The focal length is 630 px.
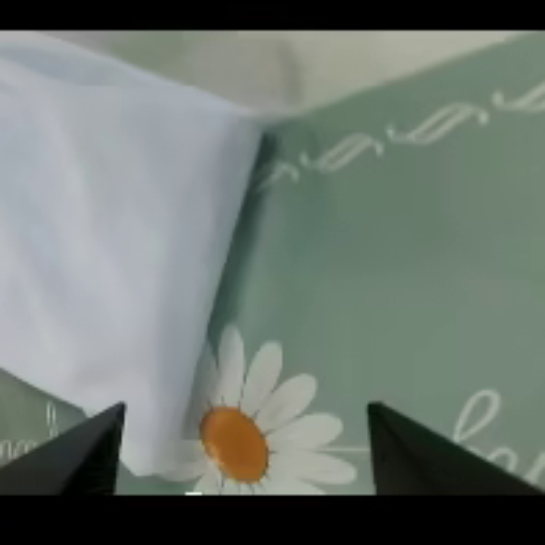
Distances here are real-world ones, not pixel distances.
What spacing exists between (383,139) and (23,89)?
0.639 ft

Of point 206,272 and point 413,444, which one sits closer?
point 413,444

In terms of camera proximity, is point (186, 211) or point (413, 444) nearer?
point (413, 444)

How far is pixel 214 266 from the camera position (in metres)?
0.276

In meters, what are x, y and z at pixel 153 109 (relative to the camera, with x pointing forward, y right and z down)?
(0.271, -0.051, -0.070)

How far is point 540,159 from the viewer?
0.647 ft

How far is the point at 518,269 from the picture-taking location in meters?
0.207

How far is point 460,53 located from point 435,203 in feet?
0.154

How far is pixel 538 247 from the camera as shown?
0.202m

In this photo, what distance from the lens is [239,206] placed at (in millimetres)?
263

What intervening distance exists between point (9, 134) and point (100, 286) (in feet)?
0.322

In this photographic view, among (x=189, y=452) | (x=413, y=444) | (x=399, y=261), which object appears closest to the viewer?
(x=413, y=444)

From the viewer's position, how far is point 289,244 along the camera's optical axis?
25.5 centimetres

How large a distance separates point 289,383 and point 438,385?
6.6 cm

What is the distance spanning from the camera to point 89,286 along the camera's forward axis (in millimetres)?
321

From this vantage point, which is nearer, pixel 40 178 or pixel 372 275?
pixel 372 275

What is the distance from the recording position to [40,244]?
0.340 metres

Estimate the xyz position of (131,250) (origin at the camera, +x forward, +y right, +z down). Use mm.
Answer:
(294, -66, -10)

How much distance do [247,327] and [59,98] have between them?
14.5 cm

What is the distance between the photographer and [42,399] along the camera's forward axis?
38.3 cm

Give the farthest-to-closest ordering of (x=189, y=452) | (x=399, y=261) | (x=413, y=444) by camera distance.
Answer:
(x=189, y=452)
(x=399, y=261)
(x=413, y=444)

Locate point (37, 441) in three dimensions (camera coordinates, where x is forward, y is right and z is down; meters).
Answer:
(0.392, -0.149, 0.107)

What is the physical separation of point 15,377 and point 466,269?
0.297 meters
